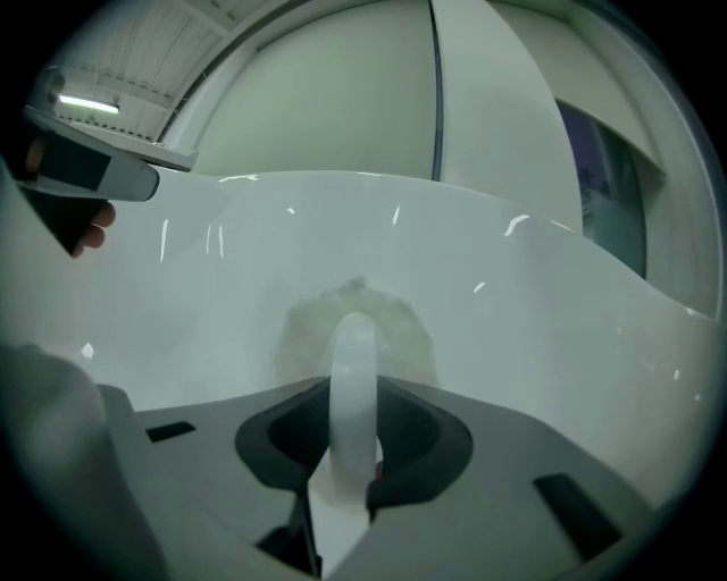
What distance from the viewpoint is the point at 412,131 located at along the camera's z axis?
1.282ft

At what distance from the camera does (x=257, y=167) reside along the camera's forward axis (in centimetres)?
49.2

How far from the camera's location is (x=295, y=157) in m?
0.468

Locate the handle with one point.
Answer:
[353, 364]

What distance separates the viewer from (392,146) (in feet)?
1.329

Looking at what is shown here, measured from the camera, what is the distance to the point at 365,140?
42.0 centimetres

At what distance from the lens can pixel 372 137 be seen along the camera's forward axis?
1.364ft

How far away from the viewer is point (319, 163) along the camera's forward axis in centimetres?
45.0
